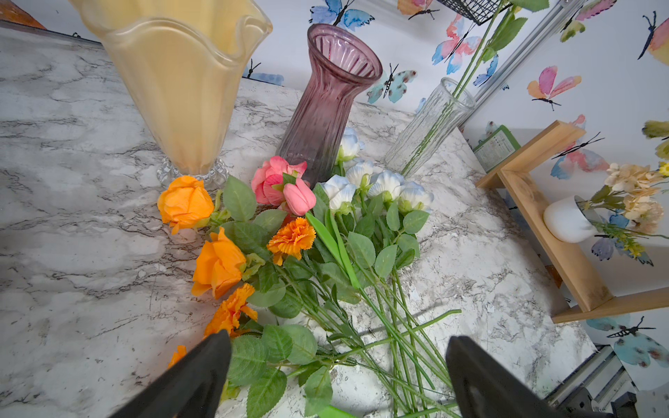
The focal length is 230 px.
Looking at the pink tulip seen at [300, 198], how wide is it, in m? Tell me briefly. The pink tulip seen at [300, 198] is roughly 0.034 m across.
Distance from camera: which is greater, the orange rose seen at [184, 202] or the purple vase seen at [312, 119]? Answer in a sentence. Depth comparison of the orange rose seen at [184, 202] and the purple vase seen at [312, 119]: the farther is the purple vase.
Which is closer to where the photo was taken from, the creamy yellow vase seen at [179, 47] or the pink tulip seen at [300, 198]? Answer in a sentence. Of the creamy yellow vase seen at [179, 47] and the pink tulip seen at [300, 198], nearest the camera position is the creamy yellow vase.
